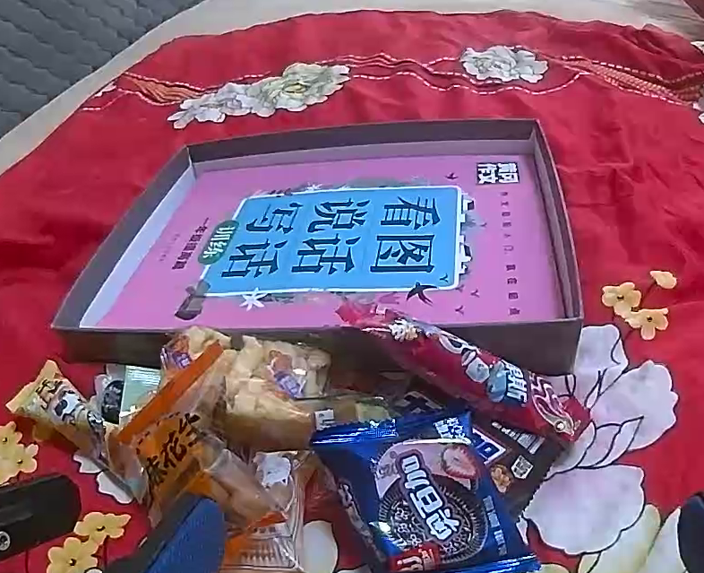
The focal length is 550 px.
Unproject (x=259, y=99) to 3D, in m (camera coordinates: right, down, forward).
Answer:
(-0.107, -0.203, 0.576)

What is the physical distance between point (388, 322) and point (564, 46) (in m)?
0.51

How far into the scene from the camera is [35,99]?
785mm

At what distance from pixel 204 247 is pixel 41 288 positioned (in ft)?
0.50

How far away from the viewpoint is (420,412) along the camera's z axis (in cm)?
21.1

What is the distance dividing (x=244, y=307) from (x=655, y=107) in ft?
1.32

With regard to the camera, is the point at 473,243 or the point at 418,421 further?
the point at 473,243

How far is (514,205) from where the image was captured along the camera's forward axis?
36.4 cm

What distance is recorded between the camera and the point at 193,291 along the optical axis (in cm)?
34.9

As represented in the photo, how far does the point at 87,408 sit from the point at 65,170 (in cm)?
37.8

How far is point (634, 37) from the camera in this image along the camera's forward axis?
1.714 ft

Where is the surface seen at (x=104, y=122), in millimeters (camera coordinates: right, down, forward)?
(-311, -203, 610)

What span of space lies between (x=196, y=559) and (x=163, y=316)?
0.831 ft

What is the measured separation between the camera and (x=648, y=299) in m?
0.28

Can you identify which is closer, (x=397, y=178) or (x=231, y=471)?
(x=231, y=471)

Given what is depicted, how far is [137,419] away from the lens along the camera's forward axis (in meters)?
0.23

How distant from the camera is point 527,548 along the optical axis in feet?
0.62

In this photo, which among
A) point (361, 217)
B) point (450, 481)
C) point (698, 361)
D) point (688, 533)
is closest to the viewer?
point (688, 533)

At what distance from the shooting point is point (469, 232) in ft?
1.14

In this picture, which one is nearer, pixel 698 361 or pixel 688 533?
pixel 688 533

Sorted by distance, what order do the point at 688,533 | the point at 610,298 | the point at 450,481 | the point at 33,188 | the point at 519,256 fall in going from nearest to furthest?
1. the point at 688,533
2. the point at 450,481
3. the point at 610,298
4. the point at 519,256
5. the point at 33,188

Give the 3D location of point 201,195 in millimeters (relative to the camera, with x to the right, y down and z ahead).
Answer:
(-126, -76, 445)

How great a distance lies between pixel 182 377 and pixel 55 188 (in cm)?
38.8
